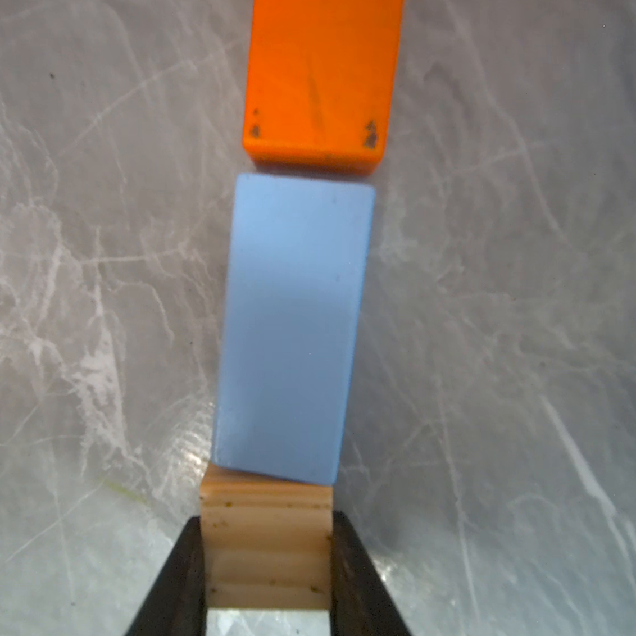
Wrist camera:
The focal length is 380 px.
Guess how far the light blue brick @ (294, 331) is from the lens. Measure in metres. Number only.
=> 0.079
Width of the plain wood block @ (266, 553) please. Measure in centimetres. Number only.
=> 2.9
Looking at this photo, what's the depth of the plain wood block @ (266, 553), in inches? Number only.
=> 3.3
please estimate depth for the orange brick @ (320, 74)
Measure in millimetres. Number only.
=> 73
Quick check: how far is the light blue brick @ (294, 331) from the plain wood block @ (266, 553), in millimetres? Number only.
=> 47
